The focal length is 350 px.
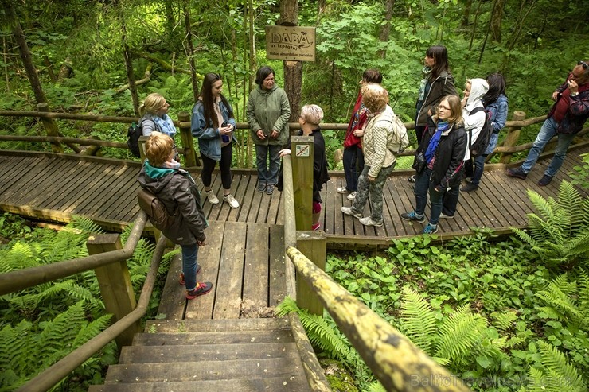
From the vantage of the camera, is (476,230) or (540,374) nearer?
(540,374)

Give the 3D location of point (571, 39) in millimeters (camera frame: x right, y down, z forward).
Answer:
(7578, -4284, 9547)

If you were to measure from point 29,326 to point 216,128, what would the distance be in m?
3.00

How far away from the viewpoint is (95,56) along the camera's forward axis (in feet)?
19.1

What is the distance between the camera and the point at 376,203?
4965 mm

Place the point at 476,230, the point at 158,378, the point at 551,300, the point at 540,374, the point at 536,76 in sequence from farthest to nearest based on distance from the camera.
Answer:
the point at 536,76 → the point at 476,230 → the point at 551,300 → the point at 540,374 → the point at 158,378

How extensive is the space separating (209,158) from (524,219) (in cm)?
495

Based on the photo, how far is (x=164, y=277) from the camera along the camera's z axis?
162 inches

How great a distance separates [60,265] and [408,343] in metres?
1.77

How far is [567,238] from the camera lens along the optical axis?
4.93 m

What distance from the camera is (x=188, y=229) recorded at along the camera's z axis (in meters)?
3.21

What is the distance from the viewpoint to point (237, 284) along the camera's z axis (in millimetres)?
3824

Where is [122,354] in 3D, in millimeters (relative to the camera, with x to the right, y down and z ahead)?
(-1286, 1187, 2619)

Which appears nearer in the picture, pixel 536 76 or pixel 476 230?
pixel 476 230

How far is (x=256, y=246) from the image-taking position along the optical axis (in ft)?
14.3

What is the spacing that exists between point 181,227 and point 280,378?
158 centimetres

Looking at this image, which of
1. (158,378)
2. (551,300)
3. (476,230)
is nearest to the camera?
(158,378)

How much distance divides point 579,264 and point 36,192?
29.1 feet

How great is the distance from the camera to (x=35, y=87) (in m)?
7.82

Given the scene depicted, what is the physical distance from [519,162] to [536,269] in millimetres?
2716

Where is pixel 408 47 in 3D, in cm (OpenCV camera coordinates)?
(377, -491, 1153)

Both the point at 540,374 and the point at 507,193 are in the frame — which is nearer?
the point at 540,374

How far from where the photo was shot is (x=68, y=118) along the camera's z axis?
6.68 metres
